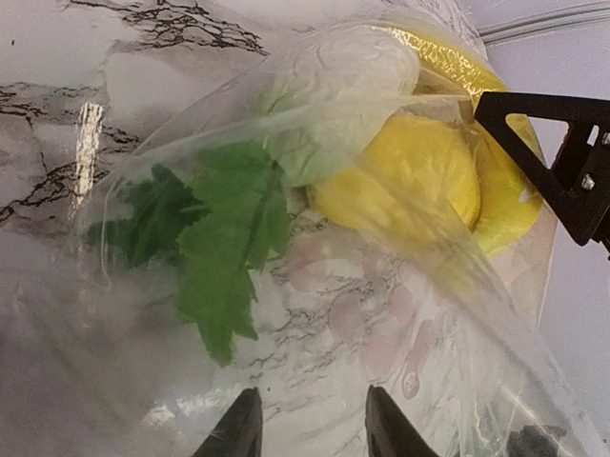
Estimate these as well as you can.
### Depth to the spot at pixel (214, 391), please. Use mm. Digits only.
114

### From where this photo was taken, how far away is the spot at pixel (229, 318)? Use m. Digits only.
0.121

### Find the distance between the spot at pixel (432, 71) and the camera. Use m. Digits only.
0.154

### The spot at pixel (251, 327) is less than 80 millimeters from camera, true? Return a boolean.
False

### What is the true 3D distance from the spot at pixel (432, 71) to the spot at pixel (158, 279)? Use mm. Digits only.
168

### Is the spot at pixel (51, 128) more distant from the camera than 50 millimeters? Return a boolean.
True

